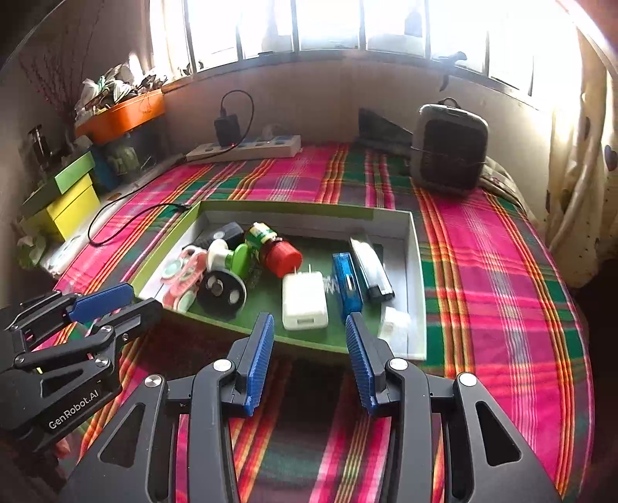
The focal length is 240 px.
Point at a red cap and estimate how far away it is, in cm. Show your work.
Pixel: (284, 257)
Edge pixels: (273, 272), (294, 247)
Size in the image = √((294 − 273)² + (272 − 247)²) = 33 px
Actual size ≈ 2.8 cm
Distance = focal length × actual size / size in the image = 240 × 2.8 / 33 = 20.4 cm
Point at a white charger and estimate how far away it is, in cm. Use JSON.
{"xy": [305, 311], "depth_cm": 16.4}
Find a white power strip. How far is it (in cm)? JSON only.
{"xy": [282, 145], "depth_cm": 41.5}
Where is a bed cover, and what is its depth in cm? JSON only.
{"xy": [503, 318], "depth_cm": 16.1}
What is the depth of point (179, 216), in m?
0.309
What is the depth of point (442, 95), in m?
0.343
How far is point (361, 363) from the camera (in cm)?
8.2
